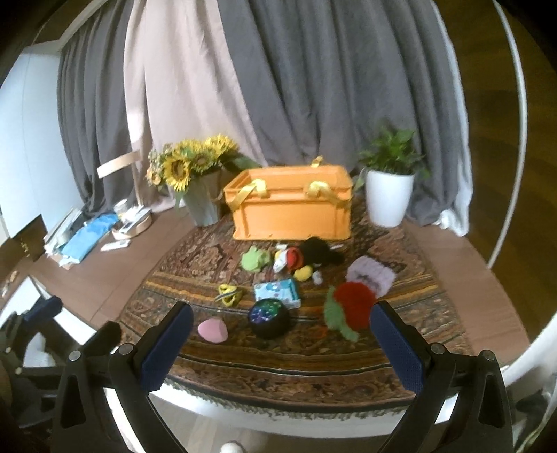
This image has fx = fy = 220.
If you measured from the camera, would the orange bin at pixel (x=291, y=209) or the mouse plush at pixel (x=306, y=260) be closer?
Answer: the mouse plush
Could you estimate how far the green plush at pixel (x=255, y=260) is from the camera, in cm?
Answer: 43.2 centimeters
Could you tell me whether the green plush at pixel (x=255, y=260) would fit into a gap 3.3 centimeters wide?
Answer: no
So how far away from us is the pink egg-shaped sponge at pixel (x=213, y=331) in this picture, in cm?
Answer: 29.3 centimeters
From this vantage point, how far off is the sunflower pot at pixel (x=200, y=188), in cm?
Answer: 56.9 centimeters
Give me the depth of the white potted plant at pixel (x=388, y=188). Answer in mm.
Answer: 489 millimeters
